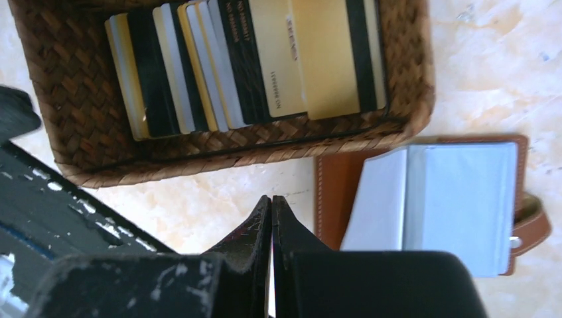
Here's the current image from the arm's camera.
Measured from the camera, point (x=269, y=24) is 0.190m away.
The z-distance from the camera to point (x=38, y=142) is 0.235m.
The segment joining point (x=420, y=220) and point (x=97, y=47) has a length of 0.250m.
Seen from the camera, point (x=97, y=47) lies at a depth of 0.191m.
